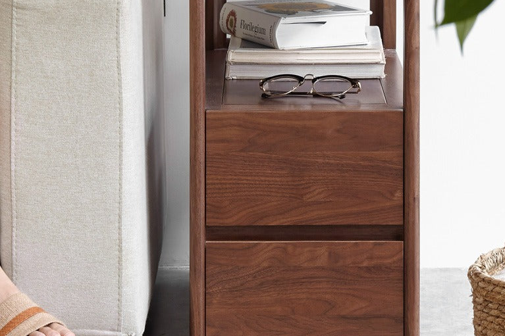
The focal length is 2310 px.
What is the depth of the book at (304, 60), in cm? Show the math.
Edges: (225, 59), (384, 52)
Physical size ≈ 22.3 cm
Size in pixels = √((384 - 225)² + (59 - 52)²) = 159 px
Distance = focal length × physical size / size in pixels = 2310 × 22.3 / 159 = 324.0 cm
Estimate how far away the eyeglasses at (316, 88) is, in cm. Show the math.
Edges: (259, 86), (361, 87)
Physical size ≈ 14.3 cm
Size in pixels = √((361 - 259)² + (87 - 86)²) = 102 px
Distance = focal length × physical size / size in pixels = 2310 × 14.3 / 102 = 323.9 cm
